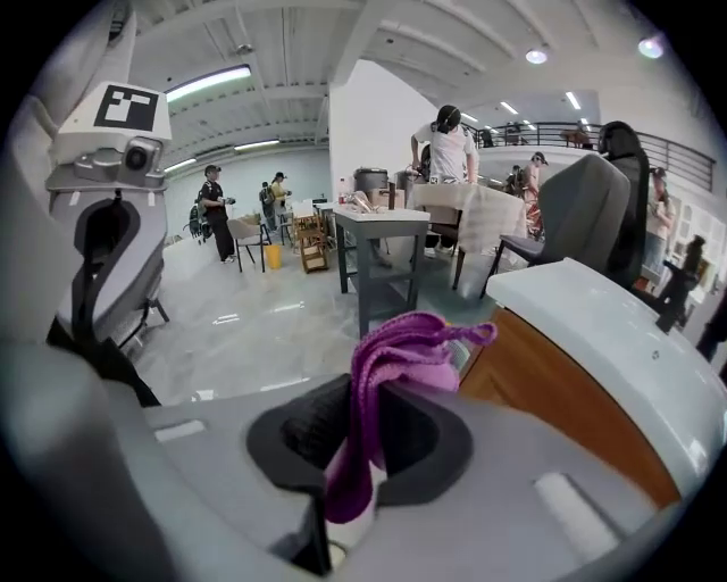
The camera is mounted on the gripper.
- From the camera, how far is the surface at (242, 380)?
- 0.86 metres.
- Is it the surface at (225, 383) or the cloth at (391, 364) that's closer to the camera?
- The cloth at (391, 364).
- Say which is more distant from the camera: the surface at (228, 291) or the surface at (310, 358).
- The surface at (228, 291).
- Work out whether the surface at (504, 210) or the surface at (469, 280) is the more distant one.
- The surface at (469, 280).
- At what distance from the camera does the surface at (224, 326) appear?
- 1.27 metres.
